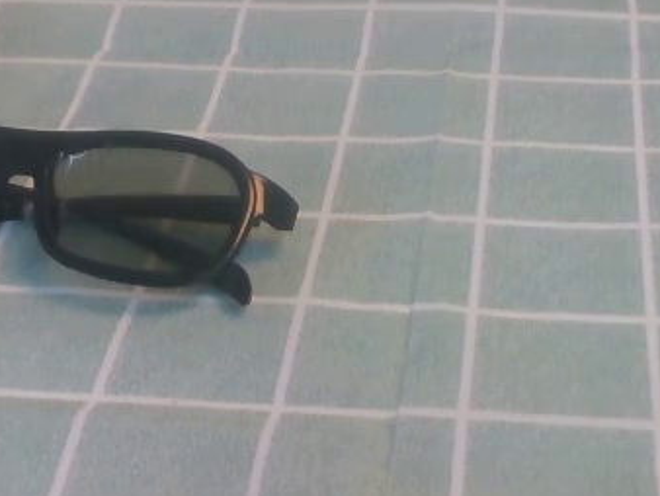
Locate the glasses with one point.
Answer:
(38, 204)

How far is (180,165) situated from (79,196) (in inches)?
1.23

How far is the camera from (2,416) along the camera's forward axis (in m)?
0.32

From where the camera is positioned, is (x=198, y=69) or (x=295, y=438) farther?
(x=198, y=69)

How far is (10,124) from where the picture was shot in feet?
1.41

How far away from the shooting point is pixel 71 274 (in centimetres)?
36.2

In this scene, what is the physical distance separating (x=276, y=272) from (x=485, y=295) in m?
0.06

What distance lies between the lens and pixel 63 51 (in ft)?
1.53

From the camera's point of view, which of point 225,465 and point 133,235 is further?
point 133,235

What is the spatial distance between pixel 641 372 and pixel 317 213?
0.386 feet

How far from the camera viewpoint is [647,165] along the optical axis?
1.260ft

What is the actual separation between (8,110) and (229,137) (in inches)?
3.32

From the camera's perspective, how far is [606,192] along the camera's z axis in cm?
37.4

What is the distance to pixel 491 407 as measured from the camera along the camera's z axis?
308mm

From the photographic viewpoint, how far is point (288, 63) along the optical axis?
44.9 centimetres

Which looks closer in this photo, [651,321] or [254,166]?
[651,321]

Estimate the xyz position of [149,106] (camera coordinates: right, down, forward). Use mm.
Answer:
(-64, -50, 434)

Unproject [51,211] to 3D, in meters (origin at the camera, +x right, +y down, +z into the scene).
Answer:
(-0.082, -0.010, 0.359)
